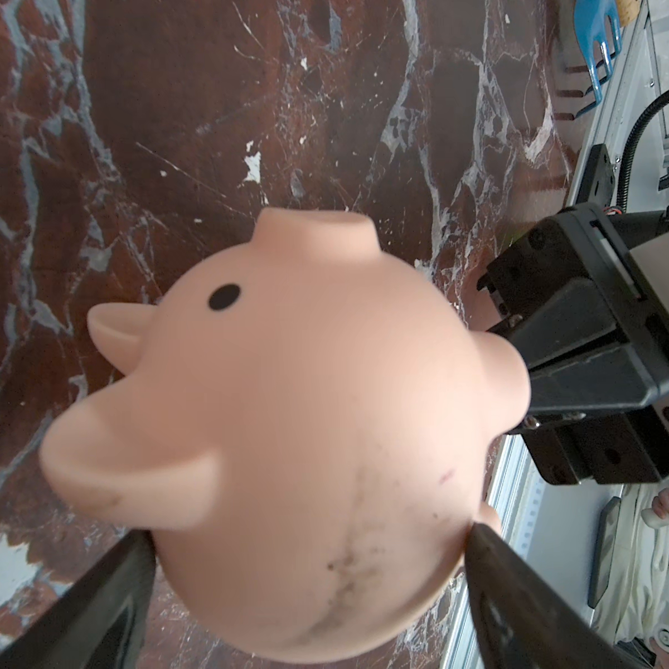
[request] Width across the peach piggy bank, please. Report lengths in millimeters. Reply in plain English.
[reply] For the peach piggy bank, the width is 91 mm.
